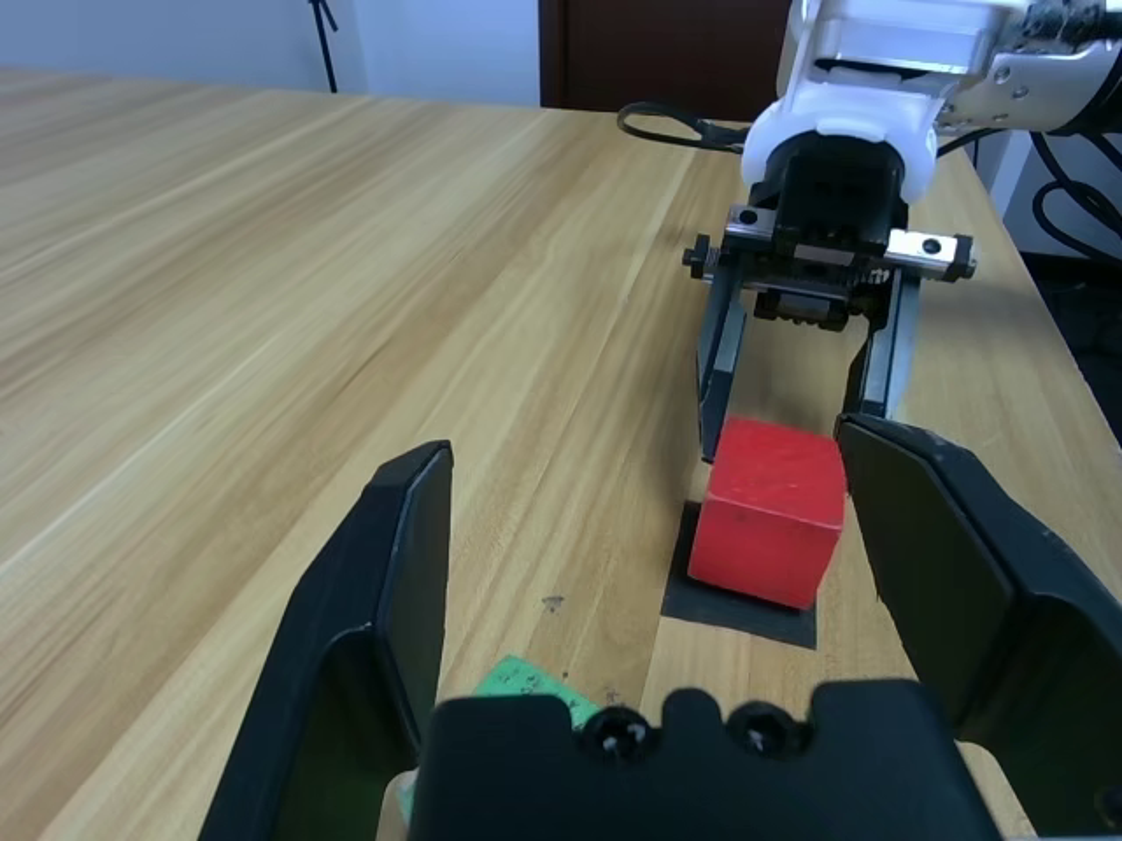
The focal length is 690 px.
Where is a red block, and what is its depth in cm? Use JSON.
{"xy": [774, 512], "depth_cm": 20.9}
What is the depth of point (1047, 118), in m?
0.279
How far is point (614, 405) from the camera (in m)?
0.315
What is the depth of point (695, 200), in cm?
50.8
